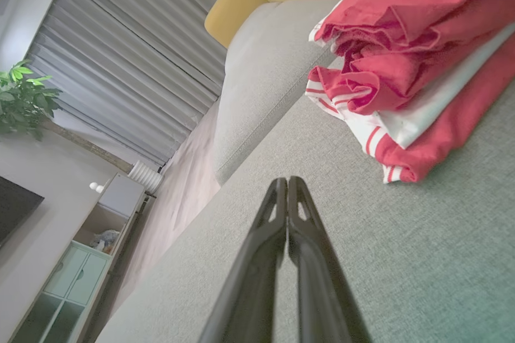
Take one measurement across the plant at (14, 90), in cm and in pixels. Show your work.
Physical span ≈ 68.1 cm
Edges: (14, 65), (15, 132)
Apparent span = sqrt((15 - 14)^2 + (132 - 65)^2) = 67 px
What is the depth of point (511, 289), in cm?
11.0
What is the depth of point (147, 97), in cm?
359.4
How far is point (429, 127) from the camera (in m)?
0.167
